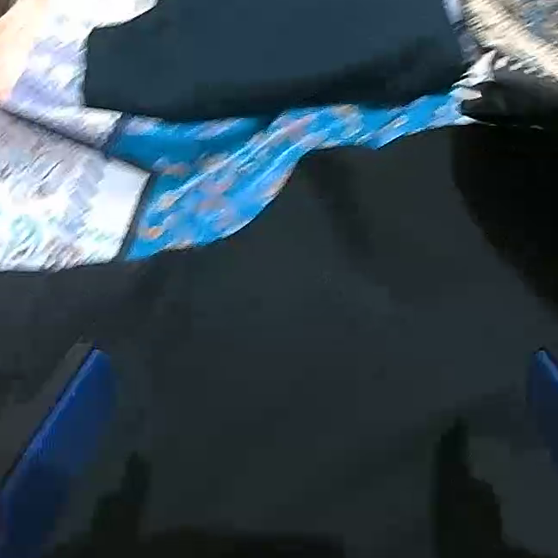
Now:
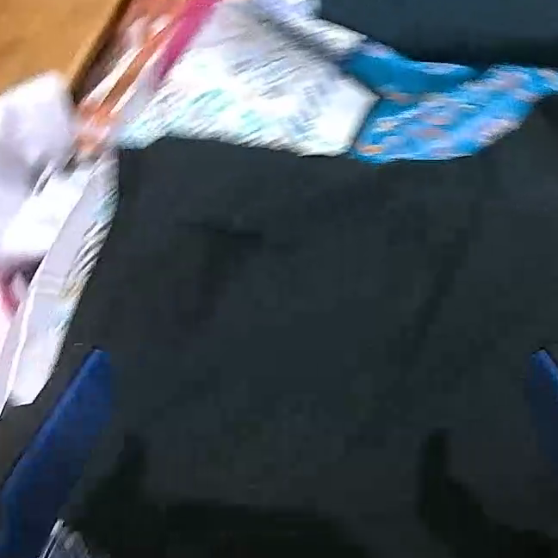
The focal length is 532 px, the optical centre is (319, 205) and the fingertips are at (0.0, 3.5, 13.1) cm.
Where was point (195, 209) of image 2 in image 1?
out of view
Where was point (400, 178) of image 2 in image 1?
[164, 272]
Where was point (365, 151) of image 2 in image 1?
[145, 236]
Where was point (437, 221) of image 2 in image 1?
[204, 319]
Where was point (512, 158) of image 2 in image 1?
[272, 233]
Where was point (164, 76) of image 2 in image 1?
out of view
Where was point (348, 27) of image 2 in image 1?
[107, 106]
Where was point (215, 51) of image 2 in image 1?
out of view
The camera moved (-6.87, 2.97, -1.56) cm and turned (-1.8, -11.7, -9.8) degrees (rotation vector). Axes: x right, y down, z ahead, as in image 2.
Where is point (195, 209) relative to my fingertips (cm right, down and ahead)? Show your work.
Same point in image 1: out of view, so can't triangulate
Estimated depth ≈ 21.8 cm
Right of the camera = (x - centre x) * depth / focal length = (195 - 319) * 21.8 / 532 = -5.1 cm
Down from the camera = (y - centre y) * depth / focal length = (209 - 205) * 21.8 / 532 = 0.2 cm
Offset = (right, down, depth) - fingertips = (-5.1, 0.2, 21.8) - (0.0, 3.5, 13.1) = (-5.1, -3.3, 8.7) cm
Would the fingertips close on that exact spot? no
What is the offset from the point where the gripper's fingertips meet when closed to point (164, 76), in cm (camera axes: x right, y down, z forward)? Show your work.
Same point in image 1: out of view, so can't triangulate
Estimated depth ≈ 31.3 cm
Right of the camera ≈ -9.6 cm
Down from the camera ≈ -8.0 cm
Offset = (right, down, depth) - fingertips = (-9.6, -8.0, 31.3) - (0.0, 3.5, 13.1) = (-9.6, -11.5, 18.2) cm
Would the fingertips close on that exact spot? no
